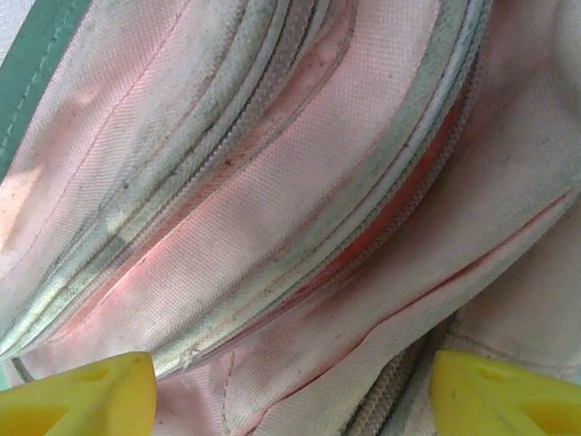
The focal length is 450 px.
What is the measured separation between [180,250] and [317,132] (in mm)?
42

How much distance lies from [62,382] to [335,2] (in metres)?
0.082

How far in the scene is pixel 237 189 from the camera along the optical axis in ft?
0.312

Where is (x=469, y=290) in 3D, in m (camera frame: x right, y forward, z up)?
(0.035, 0.088, -0.014)

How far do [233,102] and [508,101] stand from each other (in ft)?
0.173

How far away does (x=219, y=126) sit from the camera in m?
0.086

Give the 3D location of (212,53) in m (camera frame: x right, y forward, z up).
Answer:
(-0.014, 0.082, 0.030)

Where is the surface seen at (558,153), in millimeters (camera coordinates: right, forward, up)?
(48, 80, 11)

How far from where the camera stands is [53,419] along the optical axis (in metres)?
0.071

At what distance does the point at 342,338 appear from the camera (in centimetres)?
9.6

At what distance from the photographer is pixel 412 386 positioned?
0.329 feet

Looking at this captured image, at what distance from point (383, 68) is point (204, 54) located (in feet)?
0.109

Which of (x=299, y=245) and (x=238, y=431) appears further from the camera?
(x=238, y=431)

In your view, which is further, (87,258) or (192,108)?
(87,258)

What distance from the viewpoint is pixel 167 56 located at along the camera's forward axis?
0.090 m

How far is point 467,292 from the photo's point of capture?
8.9cm

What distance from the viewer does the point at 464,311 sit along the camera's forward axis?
0.097 metres

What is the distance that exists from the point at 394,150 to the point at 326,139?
13 mm

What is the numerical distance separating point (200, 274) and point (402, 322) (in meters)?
0.044

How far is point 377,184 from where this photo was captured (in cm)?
8.5

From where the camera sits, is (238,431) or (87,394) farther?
(238,431)
